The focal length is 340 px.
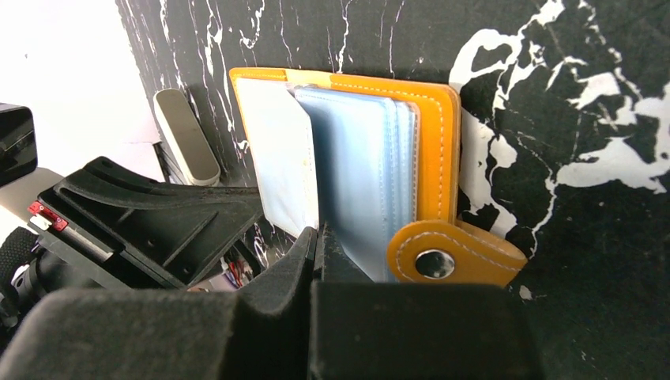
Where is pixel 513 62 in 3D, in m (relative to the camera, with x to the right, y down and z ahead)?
(0.042, -0.031, 0.081)

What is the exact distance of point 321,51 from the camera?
139 millimetres

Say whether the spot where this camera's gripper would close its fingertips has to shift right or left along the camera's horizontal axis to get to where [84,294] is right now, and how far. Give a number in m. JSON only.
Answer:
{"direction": "left", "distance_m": 0.017}

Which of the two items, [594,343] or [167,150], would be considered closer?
[594,343]

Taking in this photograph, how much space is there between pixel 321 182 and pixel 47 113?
1.904ft

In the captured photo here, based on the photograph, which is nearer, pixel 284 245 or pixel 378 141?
pixel 378 141

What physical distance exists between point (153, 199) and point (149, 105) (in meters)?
0.410

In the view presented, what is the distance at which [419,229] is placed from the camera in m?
0.105

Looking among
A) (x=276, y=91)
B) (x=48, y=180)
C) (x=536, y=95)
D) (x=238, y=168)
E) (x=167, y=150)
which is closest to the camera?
(x=536, y=95)

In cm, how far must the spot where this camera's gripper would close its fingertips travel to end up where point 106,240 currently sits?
14.1

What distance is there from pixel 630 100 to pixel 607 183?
0.058 feet

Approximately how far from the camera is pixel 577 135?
0.247 ft

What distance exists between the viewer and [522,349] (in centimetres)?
3.0

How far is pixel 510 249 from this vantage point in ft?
0.315

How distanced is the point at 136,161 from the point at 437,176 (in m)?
0.664

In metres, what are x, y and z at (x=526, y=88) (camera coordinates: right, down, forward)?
(0.045, -0.025, 0.080)

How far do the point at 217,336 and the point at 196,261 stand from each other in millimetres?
223

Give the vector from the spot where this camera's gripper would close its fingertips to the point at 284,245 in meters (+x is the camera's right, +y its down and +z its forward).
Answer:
(-0.032, 0.022, 0.112)

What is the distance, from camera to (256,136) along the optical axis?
0.193m

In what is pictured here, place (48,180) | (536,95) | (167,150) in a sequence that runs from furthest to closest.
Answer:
(167,150), (48,180), (536,95)

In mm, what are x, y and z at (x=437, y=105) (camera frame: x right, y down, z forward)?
(27, -23, 91)

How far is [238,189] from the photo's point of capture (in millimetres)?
241

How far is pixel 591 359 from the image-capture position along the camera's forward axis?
92 mm

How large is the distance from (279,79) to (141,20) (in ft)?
1.043

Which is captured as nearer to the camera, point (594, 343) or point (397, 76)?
point (594, 343)

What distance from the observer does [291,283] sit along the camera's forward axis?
0.083 meters

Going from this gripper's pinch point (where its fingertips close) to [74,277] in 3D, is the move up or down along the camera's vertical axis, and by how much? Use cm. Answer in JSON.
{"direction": "down", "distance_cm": 3.5}
